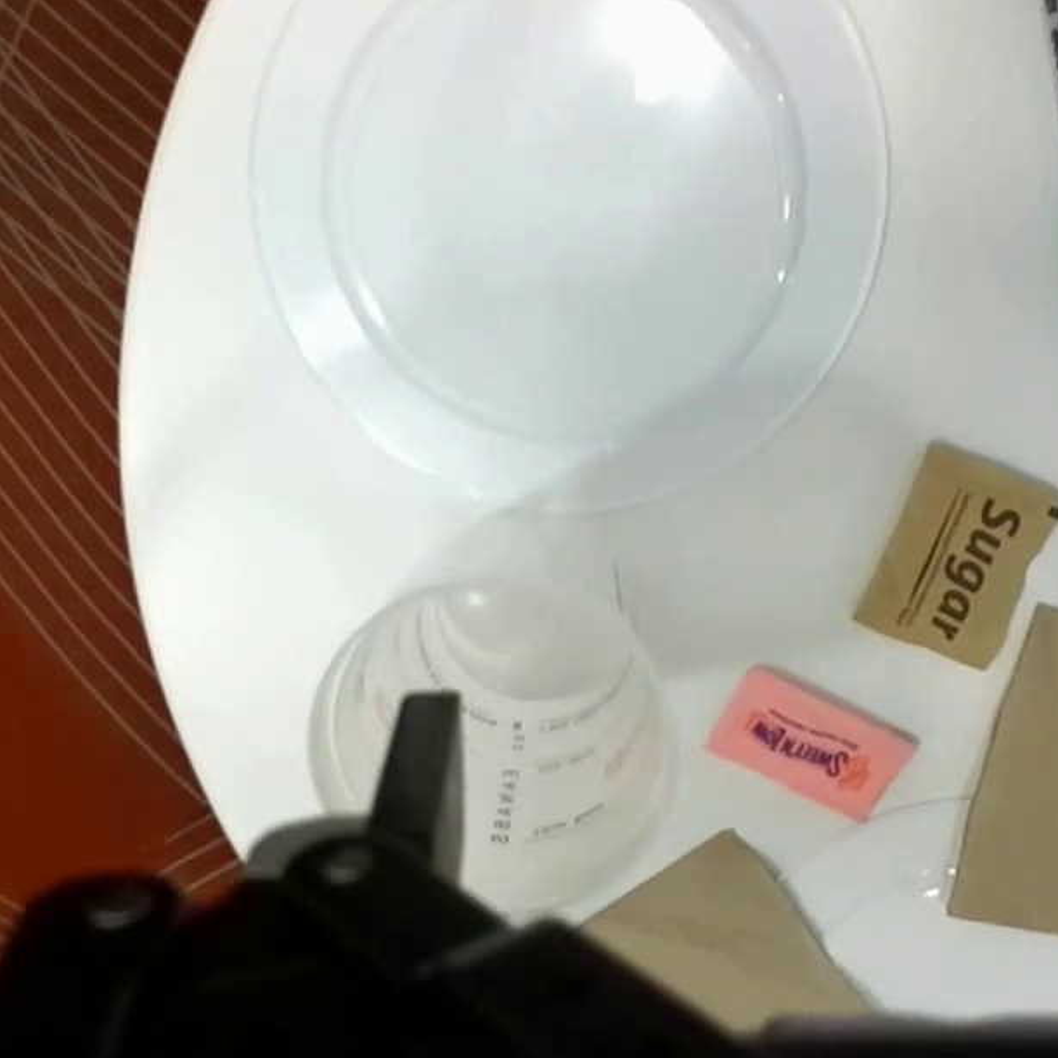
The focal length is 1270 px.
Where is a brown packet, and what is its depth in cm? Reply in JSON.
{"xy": [967, 554], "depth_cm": 40.0}
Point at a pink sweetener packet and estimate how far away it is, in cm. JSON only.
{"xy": [812, 741], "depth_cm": 42.5}
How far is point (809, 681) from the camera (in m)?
0.421
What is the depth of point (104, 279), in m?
0.662
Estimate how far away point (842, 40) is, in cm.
35.6
